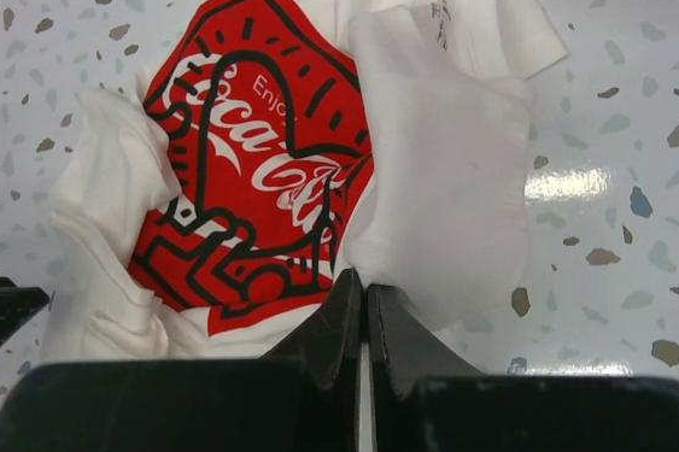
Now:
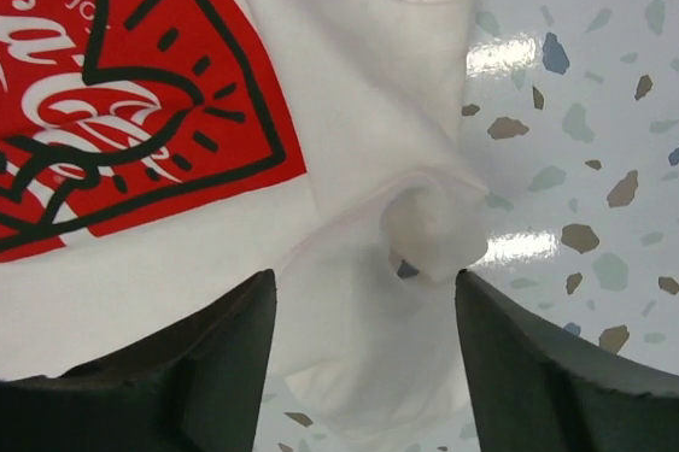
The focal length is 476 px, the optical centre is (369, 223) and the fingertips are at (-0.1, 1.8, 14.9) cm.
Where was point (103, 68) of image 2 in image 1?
[298, 148]
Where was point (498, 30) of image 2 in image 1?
[594, 183]
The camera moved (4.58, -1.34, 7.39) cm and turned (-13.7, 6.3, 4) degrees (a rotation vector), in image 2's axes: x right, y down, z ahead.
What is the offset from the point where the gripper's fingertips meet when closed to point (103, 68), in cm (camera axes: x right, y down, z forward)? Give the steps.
Match in image 1: (298, 148)
Lens distortion: small
Without the rotation = (298, 148) rotated by (13.7, -6.3, -4) degrees = (226, 29)
Disparity in x = 226 - 103 = 123 px
Pixels from centre = 226 - 369 = -143 px
Depth = (focal length * move right - pixels from centre * move ahead) / disparity = (476 * 4.58 - (-143) * 7.39) / 123 = (2180.08 - (-1056.77)) / 123 = 3236.85 / 123 = 26.3 cm
Right of the camera: about -14.9 cm
Down from the camera: about -8.7 cm
From the fingertips = (right, down, depth) - fingertips = (-14.9, -8.7, 26.3) - (-0.1, 1.8, 14.9) = (-14.8, -10.5, 11.4) cm
Is that point where the fingertips would close? no
